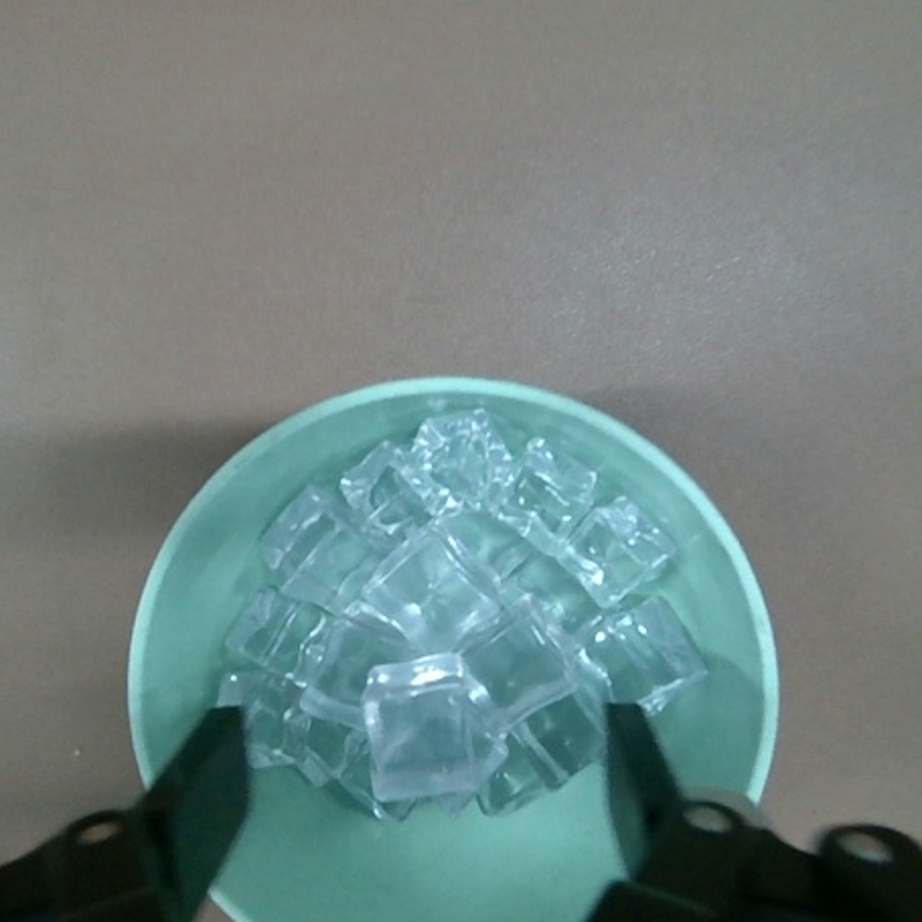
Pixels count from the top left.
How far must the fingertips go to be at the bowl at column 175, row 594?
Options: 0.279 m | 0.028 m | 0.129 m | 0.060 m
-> 0.060 m
